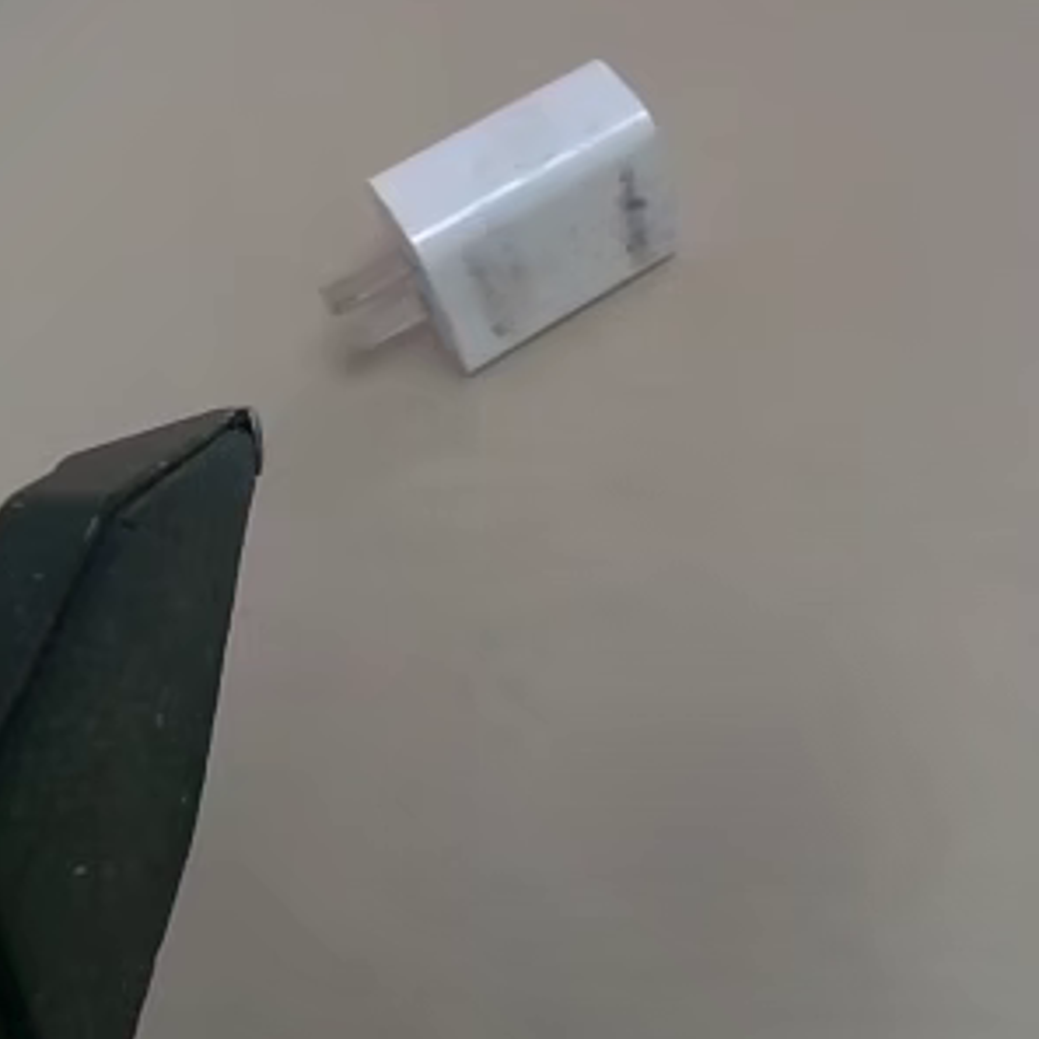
What does the white charger located at column 519, row 218 measure across, in m? Number only.
Answer: 0.036
What is the length of the white charger located at column 519, row 218 at its widest or tallest, whichever is longer, in m? Number only.
Answer: 0.060
What distance is the white charger located at column 519, row 218 from the camera at, in m? Number only.
Answer: 0.216
